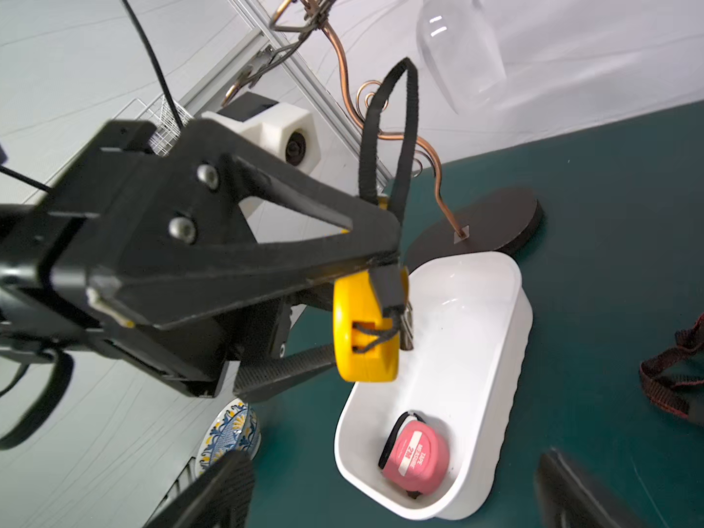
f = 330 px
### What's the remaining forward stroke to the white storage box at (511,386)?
about 17.1 cm

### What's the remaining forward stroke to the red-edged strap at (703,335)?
about 14.8 cm

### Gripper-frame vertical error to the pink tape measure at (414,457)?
down by 20.0 cm

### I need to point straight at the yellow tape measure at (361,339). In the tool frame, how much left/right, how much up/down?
left by 0.8 cm and up by 2.3 cm

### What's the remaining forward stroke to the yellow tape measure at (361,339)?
about 2.9 cm

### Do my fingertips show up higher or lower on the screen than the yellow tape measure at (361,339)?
lower

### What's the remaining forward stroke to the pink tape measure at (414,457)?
about 16.0 cm

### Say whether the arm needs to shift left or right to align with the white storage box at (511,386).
right

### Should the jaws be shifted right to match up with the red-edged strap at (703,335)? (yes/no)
yes

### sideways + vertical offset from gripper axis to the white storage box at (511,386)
right by 11.6 cm and down by 12.5 cm

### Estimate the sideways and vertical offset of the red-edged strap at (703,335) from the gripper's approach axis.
right by 24.3 cm and down by 5.5 cm

